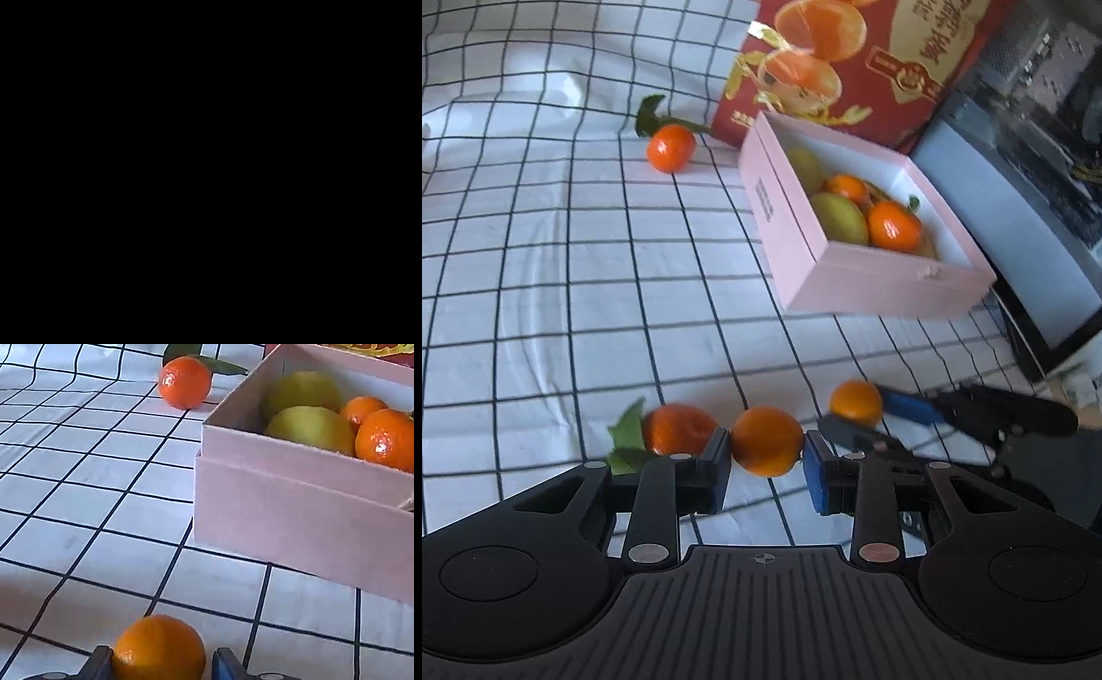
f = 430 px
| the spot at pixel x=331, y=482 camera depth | 18.3 cm. |
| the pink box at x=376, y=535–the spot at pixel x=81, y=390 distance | 32.9 cm. |
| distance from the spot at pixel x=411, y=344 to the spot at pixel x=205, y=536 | 24.7 cm. |
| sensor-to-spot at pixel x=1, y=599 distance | 19.1 cm. |
